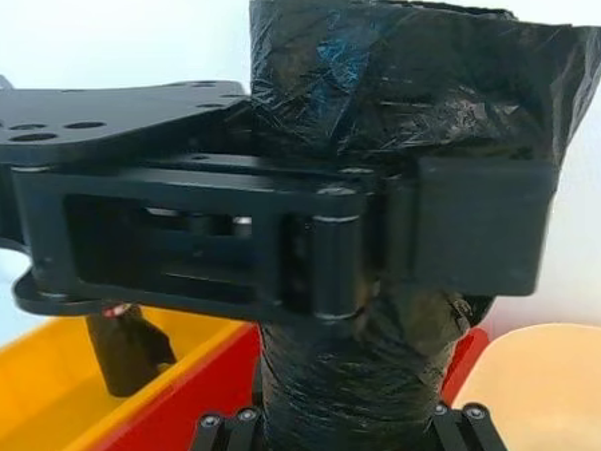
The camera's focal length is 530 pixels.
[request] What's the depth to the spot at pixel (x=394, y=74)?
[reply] 8 centimetres
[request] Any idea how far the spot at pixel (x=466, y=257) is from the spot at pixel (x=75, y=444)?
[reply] 31 centimetres
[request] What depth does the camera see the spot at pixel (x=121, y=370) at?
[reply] 45 centimetres
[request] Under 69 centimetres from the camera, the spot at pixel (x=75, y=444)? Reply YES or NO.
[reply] YES
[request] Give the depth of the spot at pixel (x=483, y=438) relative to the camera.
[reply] 13 centimetres
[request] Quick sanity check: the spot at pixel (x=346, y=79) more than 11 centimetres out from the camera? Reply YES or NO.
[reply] NO
